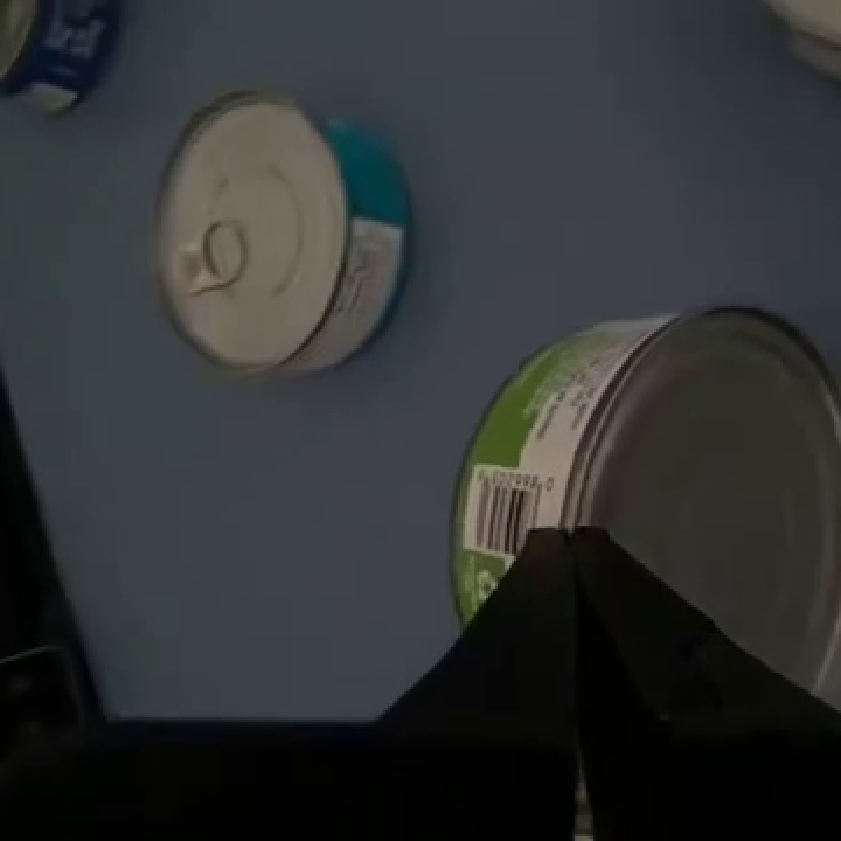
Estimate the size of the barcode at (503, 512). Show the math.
Actual size ≈ 1.2 cm
Edge pixels: (500, 551), (508, 472)
Size in the image = √((508 − 500)² + (551 − 472)²) = 79 px
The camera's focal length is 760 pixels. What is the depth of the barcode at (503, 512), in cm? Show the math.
Depth = focal length × actual size ÷ size in the image = 760 × 1.2 ÷ 79 = 11.5 cm
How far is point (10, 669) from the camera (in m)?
0.320
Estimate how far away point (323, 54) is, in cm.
24.8
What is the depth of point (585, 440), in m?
0.111
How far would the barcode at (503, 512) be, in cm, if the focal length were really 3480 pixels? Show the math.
Depth = focal length × actual size ÷ size in the image = 3480 × 1.2 ÷ 79 = 52.9 cm
